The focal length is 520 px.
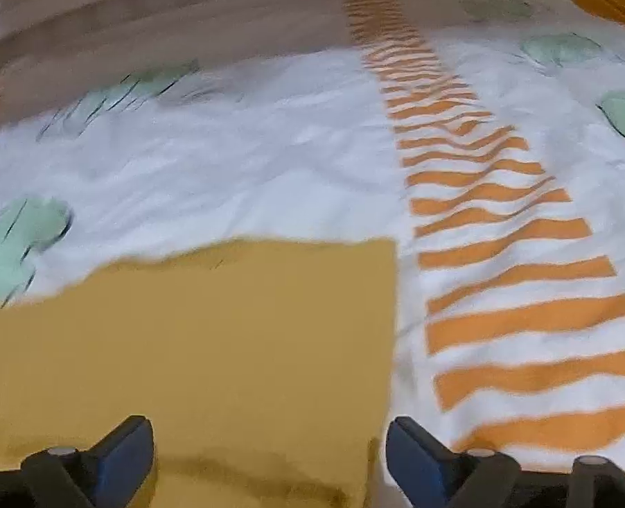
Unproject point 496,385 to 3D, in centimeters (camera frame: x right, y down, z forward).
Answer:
(7.0, 4.8, 18.2)

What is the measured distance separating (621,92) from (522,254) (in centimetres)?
30.0

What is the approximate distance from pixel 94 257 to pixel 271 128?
0.691 ft

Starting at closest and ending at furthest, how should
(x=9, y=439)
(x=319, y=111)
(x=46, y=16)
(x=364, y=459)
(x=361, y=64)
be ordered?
(x=364, y=459)
(x=9, y=439)
(x=319, y=111)
(x=361, y=64)
(x=46, y=16)

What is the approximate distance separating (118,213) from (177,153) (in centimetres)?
10.6

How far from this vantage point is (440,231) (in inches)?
11.12

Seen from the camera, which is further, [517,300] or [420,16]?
[420,16]

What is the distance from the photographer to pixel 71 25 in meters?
1.06

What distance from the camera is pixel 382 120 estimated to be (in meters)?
0.43

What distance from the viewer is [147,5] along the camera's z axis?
1042mm

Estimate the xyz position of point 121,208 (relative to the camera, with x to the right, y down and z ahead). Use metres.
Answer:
(-0.149, -0.038, 0.387)

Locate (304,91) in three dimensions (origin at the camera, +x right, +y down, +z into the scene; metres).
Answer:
(-0.007, -0.173, 0.533)

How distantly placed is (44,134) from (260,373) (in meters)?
0.68

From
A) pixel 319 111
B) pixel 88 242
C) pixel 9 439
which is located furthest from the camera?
pixel 319 111

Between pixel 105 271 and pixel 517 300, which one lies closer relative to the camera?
pixel 517 300

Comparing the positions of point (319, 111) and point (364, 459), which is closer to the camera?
point (364, 459)

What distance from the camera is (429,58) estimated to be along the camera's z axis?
0.59 m

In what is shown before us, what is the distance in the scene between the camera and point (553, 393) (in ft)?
0.56

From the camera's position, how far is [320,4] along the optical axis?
919 mm

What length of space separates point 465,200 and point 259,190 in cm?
13.7

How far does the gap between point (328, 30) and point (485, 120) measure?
0.49 m

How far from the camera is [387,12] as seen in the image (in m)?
0.83

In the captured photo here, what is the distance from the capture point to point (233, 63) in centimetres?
77.3
